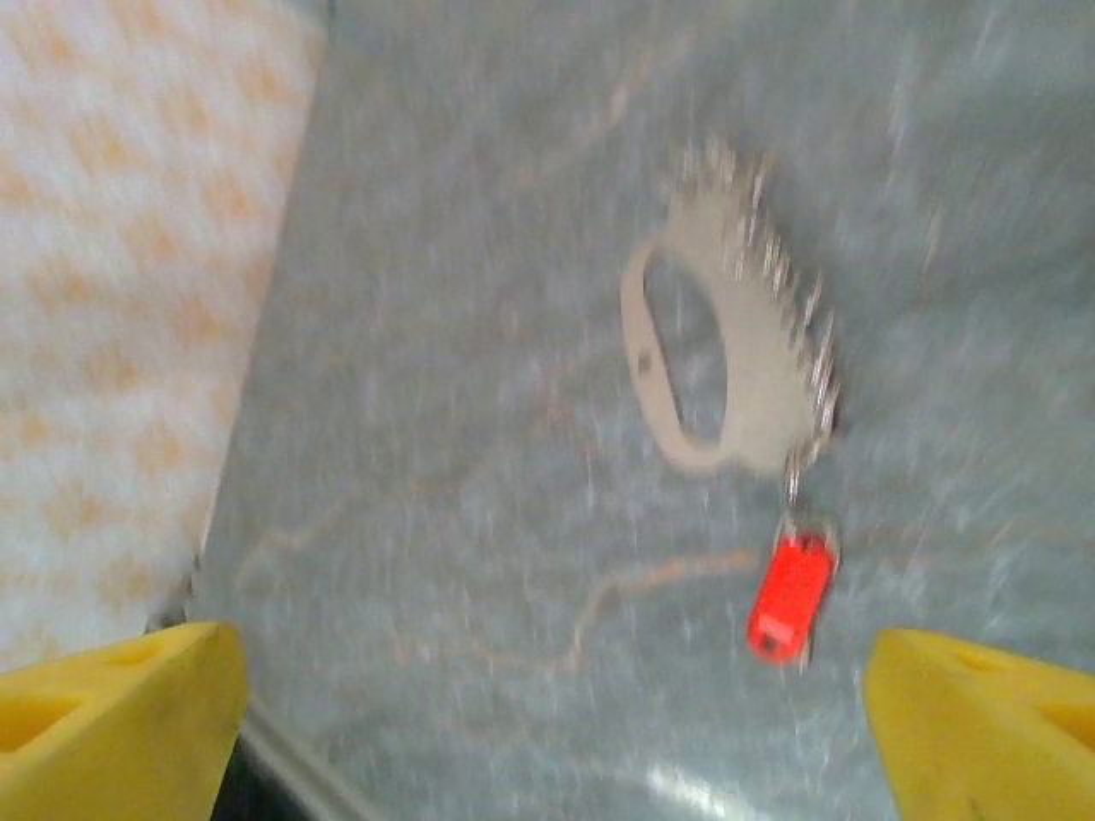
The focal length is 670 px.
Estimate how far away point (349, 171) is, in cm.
59.7
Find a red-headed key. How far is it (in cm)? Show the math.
Position in the image: (804, 565)
Edges: (771, 663), (815, 526)
Apparent size = sqrt((815 - 771)**2 + (663 - 526)**2) = 144 px
True size ~ 5.3 cm
Distance = focal length * true size / apparent size = 670 * 5.3 / 144 = 24.7 cm
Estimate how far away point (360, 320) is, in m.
0.525
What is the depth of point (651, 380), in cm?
31.4
